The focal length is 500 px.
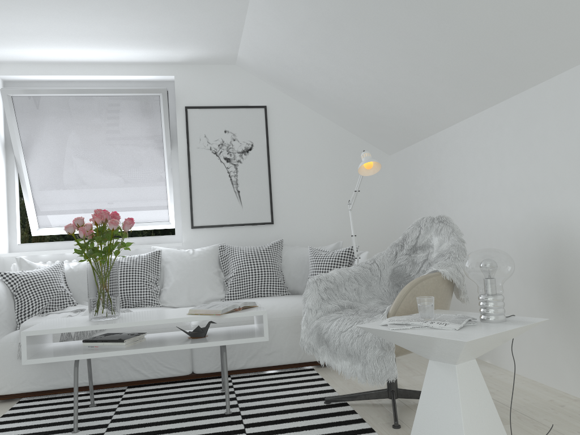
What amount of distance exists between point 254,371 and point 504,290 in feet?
5.51

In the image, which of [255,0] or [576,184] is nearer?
[576,184]

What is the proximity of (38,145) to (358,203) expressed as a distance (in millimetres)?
2849

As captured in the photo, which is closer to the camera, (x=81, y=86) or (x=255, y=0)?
(x=255, y=0)

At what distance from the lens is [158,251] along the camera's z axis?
156 inches

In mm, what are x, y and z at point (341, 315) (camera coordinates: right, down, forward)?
(258, 492, 2530)

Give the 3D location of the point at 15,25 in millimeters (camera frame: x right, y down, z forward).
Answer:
(-1909, -1334, 3494)

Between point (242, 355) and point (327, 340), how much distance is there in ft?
3.28

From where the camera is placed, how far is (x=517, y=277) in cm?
294

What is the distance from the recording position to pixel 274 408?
8.65ft

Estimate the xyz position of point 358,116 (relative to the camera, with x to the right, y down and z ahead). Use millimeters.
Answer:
(580, -852, 4235)

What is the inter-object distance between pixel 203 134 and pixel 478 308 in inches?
104

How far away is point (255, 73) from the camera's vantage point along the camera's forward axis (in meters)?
4.48

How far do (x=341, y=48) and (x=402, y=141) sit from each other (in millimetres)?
1221

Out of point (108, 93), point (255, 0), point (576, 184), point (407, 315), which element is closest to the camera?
point (407, 315)

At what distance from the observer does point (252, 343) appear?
332cm

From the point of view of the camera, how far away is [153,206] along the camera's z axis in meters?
4.73

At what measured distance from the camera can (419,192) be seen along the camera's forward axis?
4156 millimetres

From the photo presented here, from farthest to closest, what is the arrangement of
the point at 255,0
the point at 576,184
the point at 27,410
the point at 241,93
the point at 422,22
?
the point at 241,93 > the point at 255,0 > the point at 27,410 > the point at 422,22 > the point at 576,184

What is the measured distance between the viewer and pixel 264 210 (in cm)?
447

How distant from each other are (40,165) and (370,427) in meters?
3.57

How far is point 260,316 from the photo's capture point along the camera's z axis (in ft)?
9.11

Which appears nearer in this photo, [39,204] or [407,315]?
[407,315]
